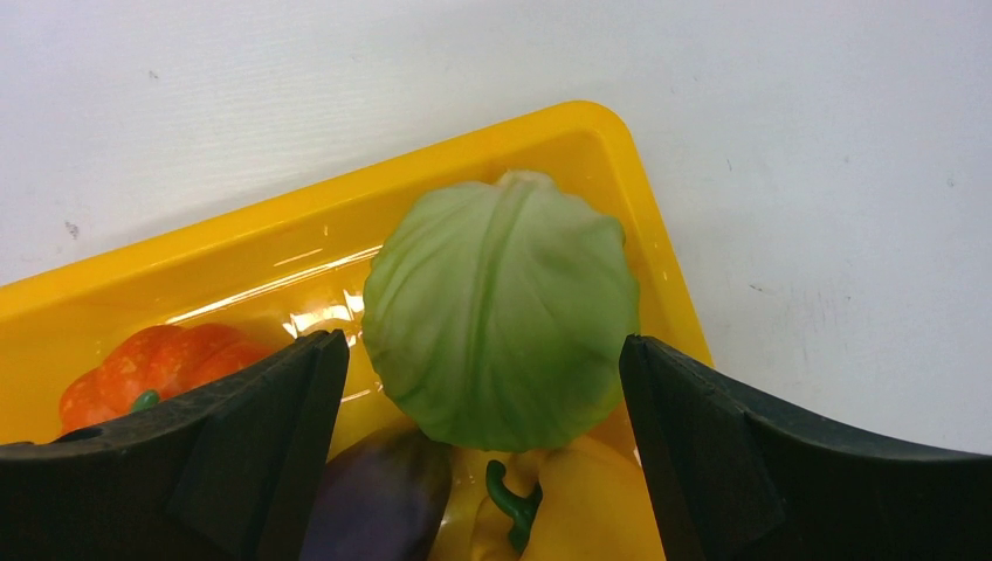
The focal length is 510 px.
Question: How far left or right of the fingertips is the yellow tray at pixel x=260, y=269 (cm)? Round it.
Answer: left: 9

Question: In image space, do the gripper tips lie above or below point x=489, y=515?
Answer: above

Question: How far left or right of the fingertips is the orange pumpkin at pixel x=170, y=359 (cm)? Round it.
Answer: left: 11

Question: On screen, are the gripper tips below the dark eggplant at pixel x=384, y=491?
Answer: no

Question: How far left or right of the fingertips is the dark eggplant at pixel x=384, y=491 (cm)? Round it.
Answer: left: 4

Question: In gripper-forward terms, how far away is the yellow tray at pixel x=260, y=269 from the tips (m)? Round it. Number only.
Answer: 0.05

